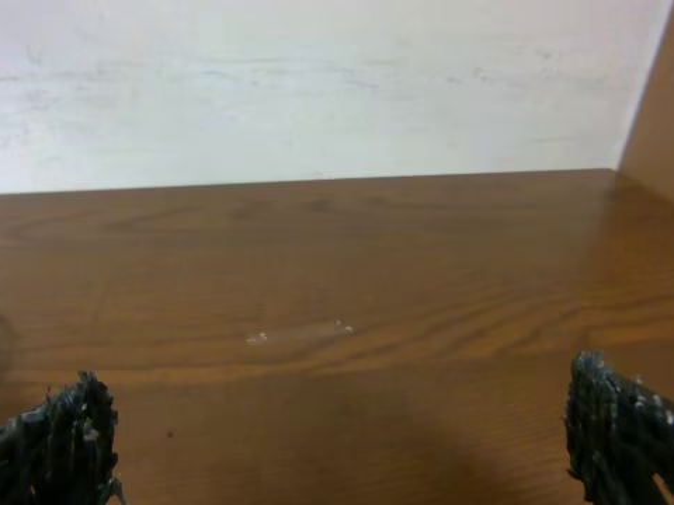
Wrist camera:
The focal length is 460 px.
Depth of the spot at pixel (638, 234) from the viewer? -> 51.3 centimetres
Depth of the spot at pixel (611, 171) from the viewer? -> 67.4 centimetres
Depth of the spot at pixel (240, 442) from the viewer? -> 27.4 centimetres
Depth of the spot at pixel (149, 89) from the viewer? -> 52.6 centimetres
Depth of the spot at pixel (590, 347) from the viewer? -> 35.3 centimetres
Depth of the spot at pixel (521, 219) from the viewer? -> 53.5 centimetres
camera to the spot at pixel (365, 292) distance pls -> 40.7 centimetres
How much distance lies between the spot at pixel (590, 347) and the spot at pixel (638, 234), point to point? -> 23.3 centimetres
